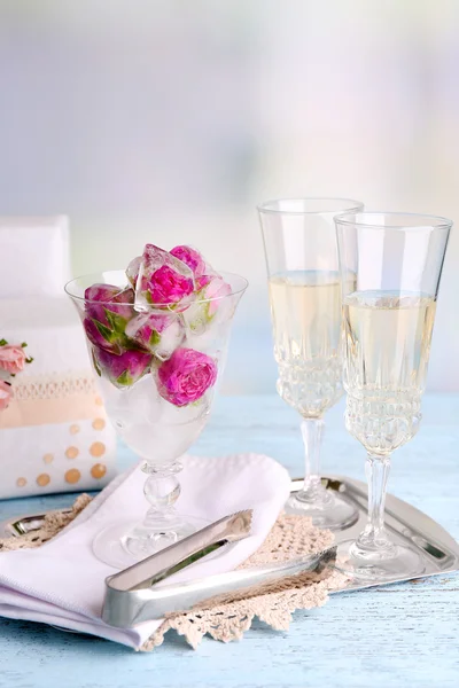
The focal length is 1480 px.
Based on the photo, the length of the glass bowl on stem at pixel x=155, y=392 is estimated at 13.9 cm.
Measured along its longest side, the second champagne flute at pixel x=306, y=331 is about 20.2 cm.
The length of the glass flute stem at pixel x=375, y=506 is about 5.4 cm.
